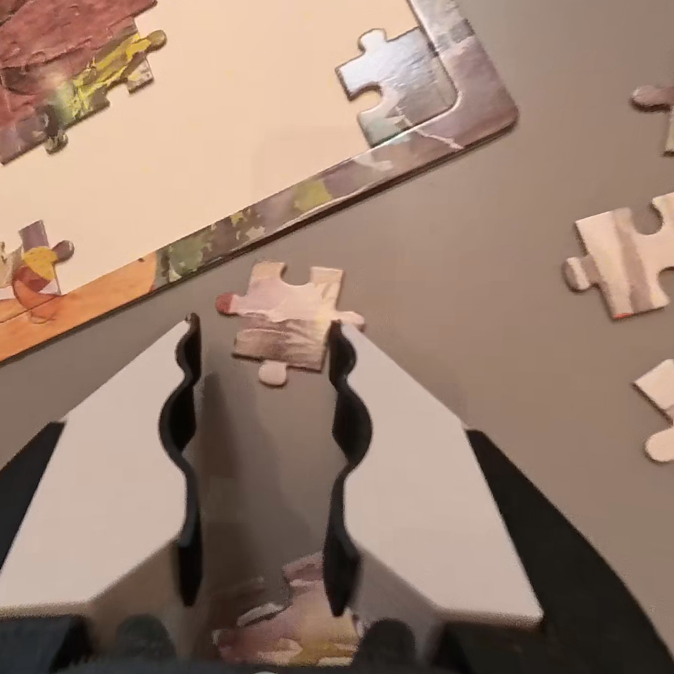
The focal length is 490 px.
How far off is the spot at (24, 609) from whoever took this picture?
5.5 cm
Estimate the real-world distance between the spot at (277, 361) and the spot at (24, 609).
10.9 cm
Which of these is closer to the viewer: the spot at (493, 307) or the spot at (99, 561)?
the spot at (99, 561)
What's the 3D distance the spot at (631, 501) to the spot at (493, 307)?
6.3 cm
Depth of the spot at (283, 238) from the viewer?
16.9 cm
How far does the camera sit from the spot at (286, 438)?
15.3 cm
